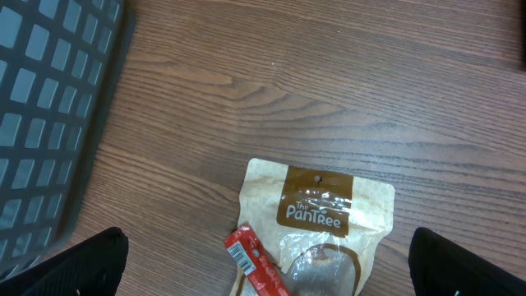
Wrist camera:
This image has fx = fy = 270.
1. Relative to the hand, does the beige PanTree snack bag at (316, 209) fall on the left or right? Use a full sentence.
The lateral correction needed for the beige PanTree snack bag at (316, 209) is to the right.
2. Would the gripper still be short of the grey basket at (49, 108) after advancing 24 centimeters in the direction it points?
nope
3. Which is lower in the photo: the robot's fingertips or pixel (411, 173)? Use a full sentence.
The robot's fingertips are lower in the photo.
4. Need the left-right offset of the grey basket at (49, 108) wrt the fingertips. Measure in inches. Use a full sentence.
The side-to-side move that centers the gripper on the grey basket at (49, 108) is 7.6 inches to the left.
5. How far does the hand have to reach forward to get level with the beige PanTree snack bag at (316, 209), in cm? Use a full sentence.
Counting only the direction the gripper points, the beige PanTree snack bag at (316, 209) is ahead of the jaw tips by 15.1 centimeters.
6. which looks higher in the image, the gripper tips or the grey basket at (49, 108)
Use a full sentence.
In the image, the grey basket at (49, 108) appears higher than the gripper tips.
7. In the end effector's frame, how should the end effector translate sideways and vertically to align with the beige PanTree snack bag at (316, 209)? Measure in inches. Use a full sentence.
Aligning the claw with the beige PanTree snack bag at (316, 209) in the gripper's own frame takes 2.2 inches to the right and 4.2 inches down.
